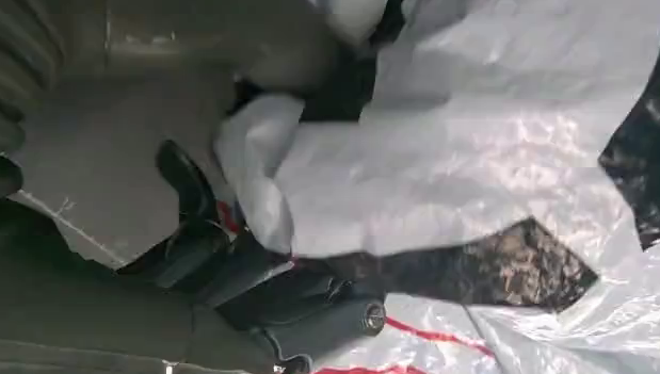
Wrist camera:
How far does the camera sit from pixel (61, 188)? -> Approx. 27.5 centimeters.
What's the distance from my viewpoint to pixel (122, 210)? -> Approx. 30.8 centimeters.
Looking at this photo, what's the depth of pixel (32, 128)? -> Approx. 25.4 centimeters.
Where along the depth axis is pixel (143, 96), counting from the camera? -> Approx. 28.8 centimeters.
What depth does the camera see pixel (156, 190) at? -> Approx. 32.0 centimeters.
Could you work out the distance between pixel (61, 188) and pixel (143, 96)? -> Approx. 7.3 centimeters.
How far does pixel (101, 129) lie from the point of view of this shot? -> Approx. 27.8 centimeters.
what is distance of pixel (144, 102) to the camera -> Approx. 29.0 centimeters.
